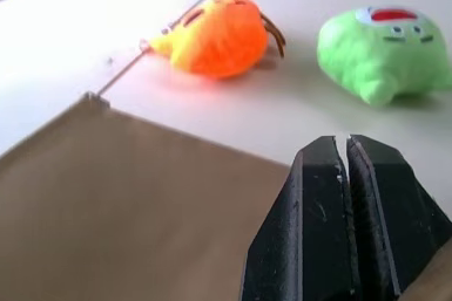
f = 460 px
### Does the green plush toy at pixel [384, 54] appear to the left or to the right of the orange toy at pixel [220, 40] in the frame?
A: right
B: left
A

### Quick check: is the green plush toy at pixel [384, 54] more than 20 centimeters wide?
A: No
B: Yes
A

